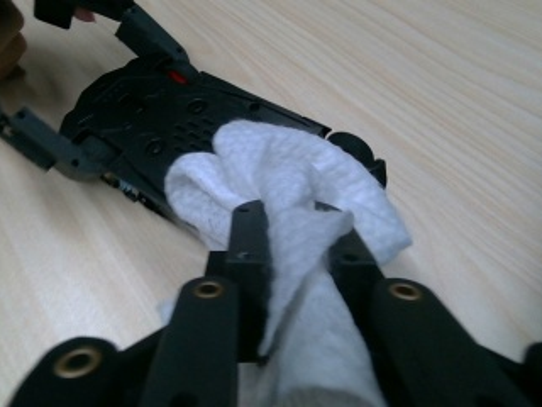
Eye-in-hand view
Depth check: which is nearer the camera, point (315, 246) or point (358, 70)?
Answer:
point (315, 246)
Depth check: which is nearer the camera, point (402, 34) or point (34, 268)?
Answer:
point (34, 268)
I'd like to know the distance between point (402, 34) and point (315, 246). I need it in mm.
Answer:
around 208 millimetres
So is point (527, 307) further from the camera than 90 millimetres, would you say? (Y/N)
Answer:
Y
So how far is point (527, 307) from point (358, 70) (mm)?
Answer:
around 148 millimetres
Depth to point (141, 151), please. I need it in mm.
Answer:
around 152 millimetres
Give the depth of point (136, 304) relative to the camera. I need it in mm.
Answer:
around 152 millimetres
